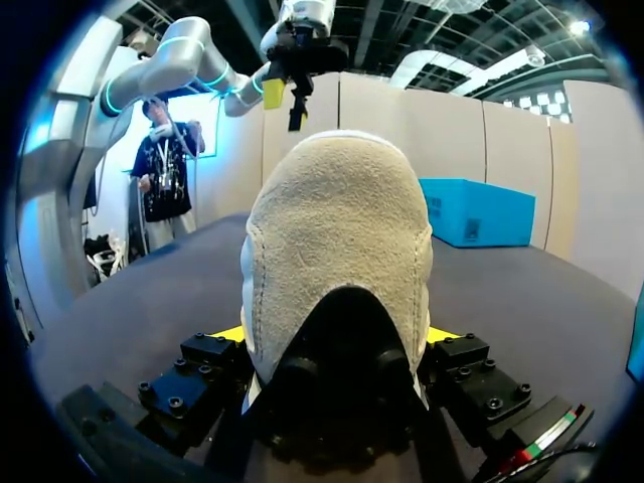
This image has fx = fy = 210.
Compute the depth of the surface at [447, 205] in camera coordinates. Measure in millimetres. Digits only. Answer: 412
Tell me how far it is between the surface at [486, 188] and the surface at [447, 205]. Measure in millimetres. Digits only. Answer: 101
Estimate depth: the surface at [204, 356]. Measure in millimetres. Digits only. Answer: 63
